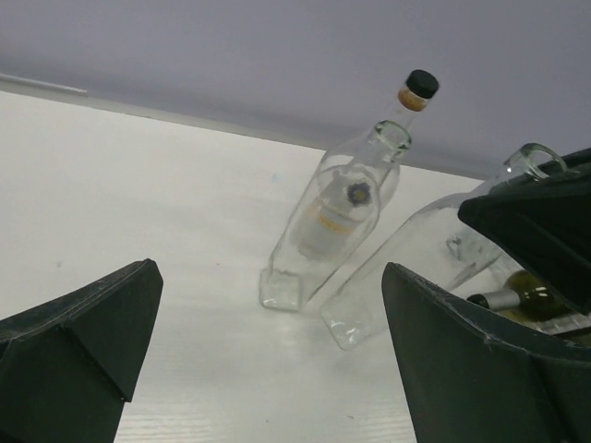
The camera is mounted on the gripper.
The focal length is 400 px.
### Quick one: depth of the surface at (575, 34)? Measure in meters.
0.569 m

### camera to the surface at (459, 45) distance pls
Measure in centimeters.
56.7 cm

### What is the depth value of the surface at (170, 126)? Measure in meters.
0.564 m

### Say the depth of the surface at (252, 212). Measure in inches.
20.8 in

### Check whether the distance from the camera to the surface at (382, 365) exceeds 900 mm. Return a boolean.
false

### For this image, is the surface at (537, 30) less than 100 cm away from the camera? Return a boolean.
true

